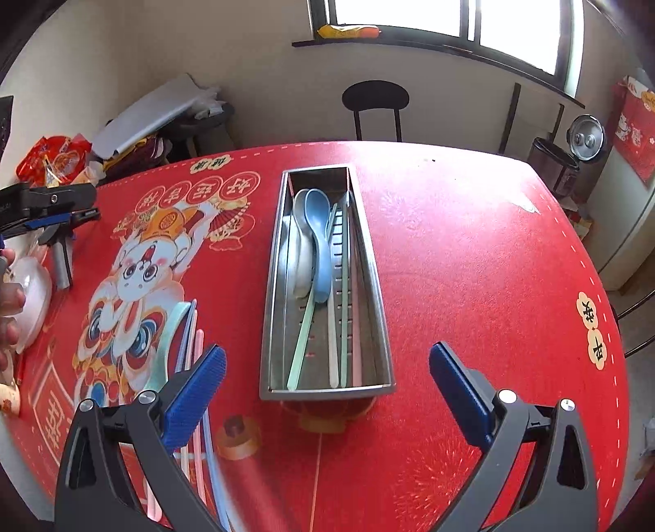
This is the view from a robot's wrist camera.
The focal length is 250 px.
[request] For this image, is the camera closer to the chair at (376,102) or not, when compared with the blue spoon at (319,229)?
[reply] No.
[request] I'm trying to tell which is farther from the camera, the table at (470,266) or the point at (448,325).
[reply] table at (470,266)
[request] The point at (410,188) — depth? I need it in centimeters. Roughly is fine. Number only.
[reply] 35
[request] Does the gap between the lens and the metal tray at (378,311) exceed 10cm?
[reply] Yes.
[request] camera distance: the point at (316,177) less than the point at (303,463)?
[reply] No.
[request] Which is the far one, the point at (334,357) or the point at (315,120)?
[reply] point at (315,120)
[request] Estimate how far from the lens the point at (475,149) is. I need it in centimeters. Roughly is fine. Number only.
[reply] 105
